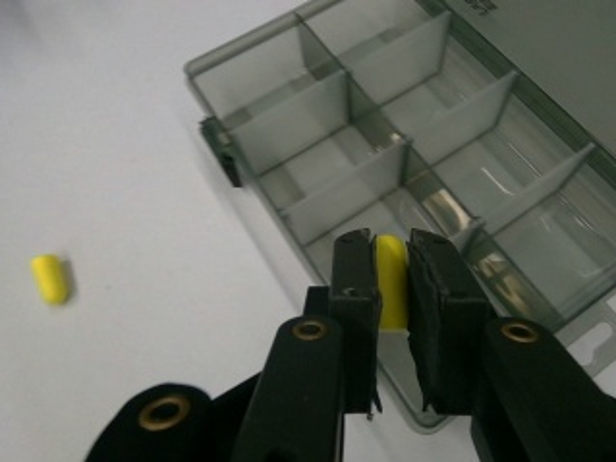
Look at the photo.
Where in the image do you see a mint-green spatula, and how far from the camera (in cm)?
can't see any mint-green spatula
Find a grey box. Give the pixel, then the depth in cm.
(477, 145), 22 centimetres
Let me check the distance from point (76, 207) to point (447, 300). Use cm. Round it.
23 centimetres
